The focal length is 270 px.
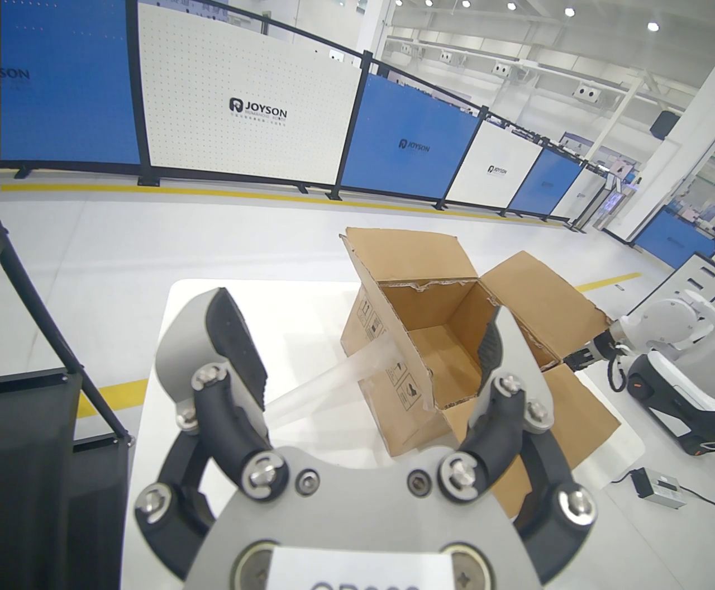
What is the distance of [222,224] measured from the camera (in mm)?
1776

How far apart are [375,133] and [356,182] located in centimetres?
46.9

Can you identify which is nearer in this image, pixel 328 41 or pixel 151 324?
pixel 151 324

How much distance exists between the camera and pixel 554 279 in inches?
20.38

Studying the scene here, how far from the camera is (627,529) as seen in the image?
1.043 m

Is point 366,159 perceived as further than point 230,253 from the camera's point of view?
Yes

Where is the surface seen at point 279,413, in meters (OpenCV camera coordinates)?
(-0.132, 0.185, 0.413)

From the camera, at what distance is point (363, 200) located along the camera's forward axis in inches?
110.71

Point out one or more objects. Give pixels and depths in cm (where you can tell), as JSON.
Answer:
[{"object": "box", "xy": [447, 334], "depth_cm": 65.8}, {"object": "clear plastic tube", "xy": [335, 372]}]

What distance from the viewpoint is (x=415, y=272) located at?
519 millimetres

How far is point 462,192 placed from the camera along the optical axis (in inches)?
129.52

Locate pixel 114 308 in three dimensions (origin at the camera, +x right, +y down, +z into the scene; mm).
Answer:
(-1080, 56, 1107)

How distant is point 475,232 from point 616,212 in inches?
173.72

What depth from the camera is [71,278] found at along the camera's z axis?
113.8cm

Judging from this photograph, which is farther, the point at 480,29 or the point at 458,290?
the point at 480,29

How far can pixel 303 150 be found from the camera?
7.321 feet

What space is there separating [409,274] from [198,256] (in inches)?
56.60

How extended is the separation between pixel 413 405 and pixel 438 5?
20.731 feet
